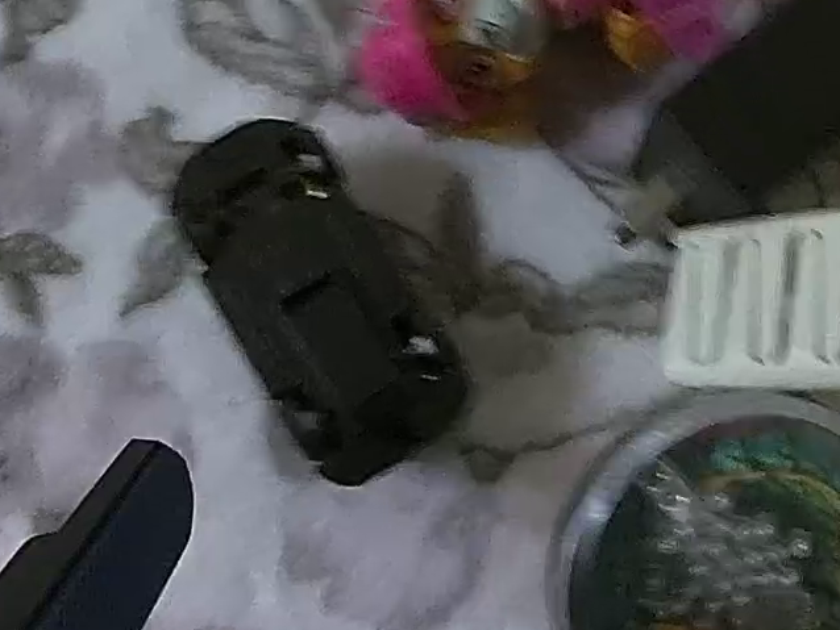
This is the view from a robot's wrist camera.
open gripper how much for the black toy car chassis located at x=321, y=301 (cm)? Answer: 3.6 centimeters.
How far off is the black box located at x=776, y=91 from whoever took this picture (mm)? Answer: 147 millimeters.
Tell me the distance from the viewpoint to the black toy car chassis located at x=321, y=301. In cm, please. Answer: 14.4 centimeters.
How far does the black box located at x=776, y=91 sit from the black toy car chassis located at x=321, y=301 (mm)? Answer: 93 millimeters.
